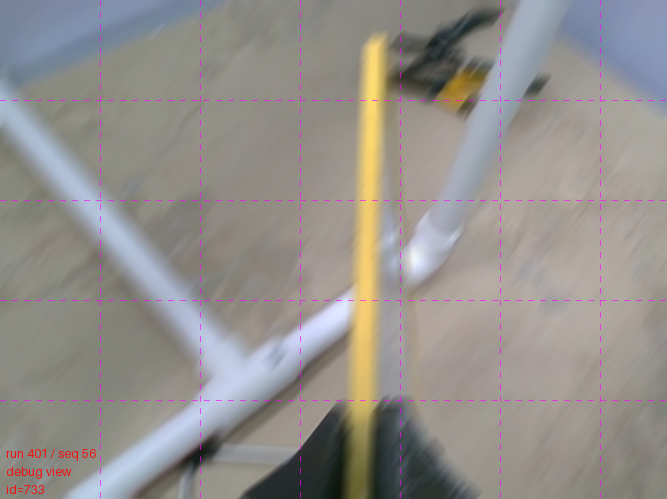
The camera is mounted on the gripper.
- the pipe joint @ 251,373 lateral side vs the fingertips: Left.
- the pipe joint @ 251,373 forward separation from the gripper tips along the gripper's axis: 158 millimeters.
